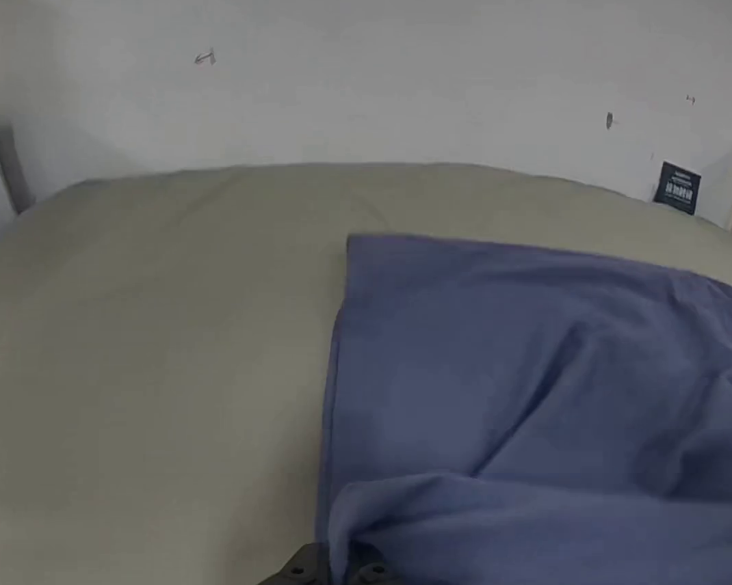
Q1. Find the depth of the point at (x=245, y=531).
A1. About 0.167 m

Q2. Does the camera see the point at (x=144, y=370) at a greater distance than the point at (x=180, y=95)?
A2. No

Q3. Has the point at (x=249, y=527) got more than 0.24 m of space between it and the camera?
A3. No

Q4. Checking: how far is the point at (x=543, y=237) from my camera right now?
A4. About 0.509 m

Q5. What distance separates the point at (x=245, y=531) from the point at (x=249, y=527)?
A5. About 0.003 m

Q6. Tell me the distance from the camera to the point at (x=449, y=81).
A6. About 0.823 m

